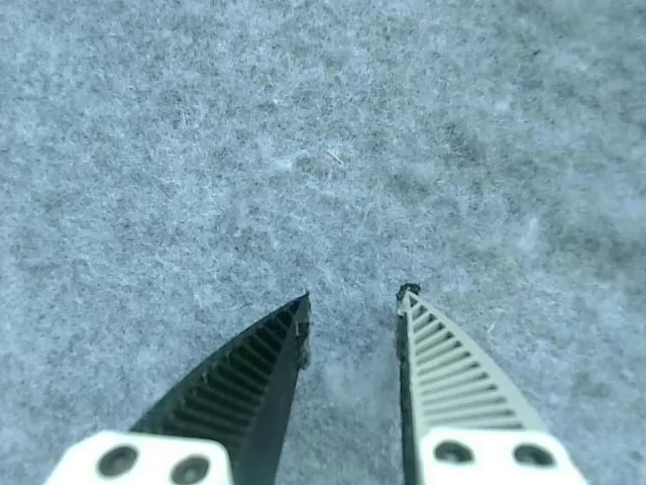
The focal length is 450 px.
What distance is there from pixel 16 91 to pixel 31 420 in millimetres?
106

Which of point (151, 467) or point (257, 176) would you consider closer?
point (151, 467)

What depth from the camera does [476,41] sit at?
0.134 metres

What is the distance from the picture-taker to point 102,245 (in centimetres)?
14.3

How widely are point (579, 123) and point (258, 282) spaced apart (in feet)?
0.337

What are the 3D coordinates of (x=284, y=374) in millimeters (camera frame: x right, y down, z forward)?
(-9, 31, 107)

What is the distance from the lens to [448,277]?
0.131 metres

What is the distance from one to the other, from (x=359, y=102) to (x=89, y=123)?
8.6cm

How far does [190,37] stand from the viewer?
0.473 ft

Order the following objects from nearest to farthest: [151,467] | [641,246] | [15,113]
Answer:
[151,467]
[641,246]
[15,113]

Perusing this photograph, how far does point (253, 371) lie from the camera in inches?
3.89

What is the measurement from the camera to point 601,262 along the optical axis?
0.126 meters

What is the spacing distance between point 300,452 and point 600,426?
8.3 cm

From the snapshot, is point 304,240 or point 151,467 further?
point 304,240

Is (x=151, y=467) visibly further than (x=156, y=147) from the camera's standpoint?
No

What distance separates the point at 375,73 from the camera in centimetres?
13.6

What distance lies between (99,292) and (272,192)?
0.062m

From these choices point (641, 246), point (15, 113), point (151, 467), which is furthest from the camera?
point (15, 113)

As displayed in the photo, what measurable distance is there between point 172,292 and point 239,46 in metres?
0.079

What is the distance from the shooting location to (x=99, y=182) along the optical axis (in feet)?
0.475

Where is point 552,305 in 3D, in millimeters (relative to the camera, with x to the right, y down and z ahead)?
(64, 17, 127)

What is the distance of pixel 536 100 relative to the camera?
0.429ft

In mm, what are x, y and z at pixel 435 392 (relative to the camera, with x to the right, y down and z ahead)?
(22, 29, 88)
